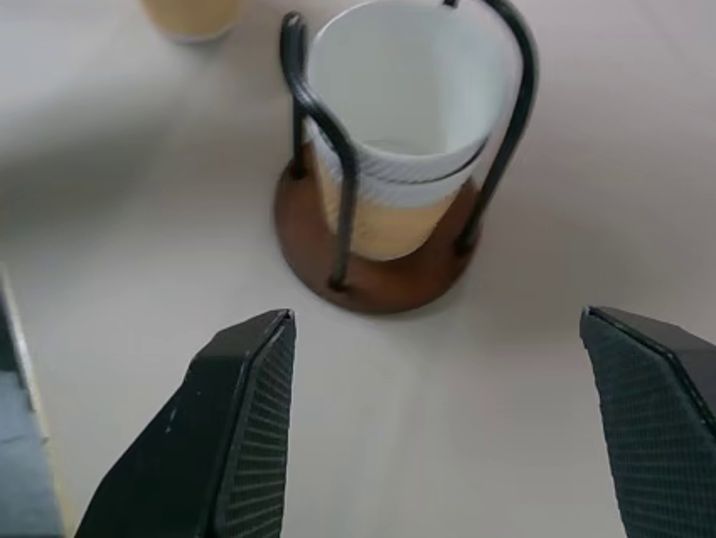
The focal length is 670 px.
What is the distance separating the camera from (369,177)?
0.784ft

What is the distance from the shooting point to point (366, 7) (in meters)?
0.245

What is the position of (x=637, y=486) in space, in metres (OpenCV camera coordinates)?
(0.036, 0.028, 0.083)

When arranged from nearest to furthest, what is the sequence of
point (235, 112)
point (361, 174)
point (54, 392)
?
point (361, 174), point (54, 392), point (235, 112)

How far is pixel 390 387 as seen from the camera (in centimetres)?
30.6

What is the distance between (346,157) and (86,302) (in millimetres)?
161

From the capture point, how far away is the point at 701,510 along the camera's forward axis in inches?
2.67

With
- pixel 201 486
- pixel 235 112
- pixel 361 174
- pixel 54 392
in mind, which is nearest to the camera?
pixel 201 486

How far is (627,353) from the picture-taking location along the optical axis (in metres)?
0.087

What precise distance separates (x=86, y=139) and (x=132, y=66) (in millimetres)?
51

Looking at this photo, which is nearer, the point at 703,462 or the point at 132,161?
the point at 703,462

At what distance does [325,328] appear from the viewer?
315 millimetres

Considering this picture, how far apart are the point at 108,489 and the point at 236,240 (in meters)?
0.270

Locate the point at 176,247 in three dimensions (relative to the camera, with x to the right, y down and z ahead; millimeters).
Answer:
(-89, -11, 326)

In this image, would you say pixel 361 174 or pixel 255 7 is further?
pixel 255 7

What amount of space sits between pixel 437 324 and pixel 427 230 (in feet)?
0.175

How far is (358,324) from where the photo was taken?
31.6cm

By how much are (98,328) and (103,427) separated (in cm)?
4.6

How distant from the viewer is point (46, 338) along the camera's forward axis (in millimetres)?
303

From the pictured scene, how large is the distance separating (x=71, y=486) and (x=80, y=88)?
204mm

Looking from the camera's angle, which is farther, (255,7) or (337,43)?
(255,7)

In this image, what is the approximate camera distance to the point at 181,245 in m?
0.326

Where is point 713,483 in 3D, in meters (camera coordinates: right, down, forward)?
(0.036, 0.022, 0.066)
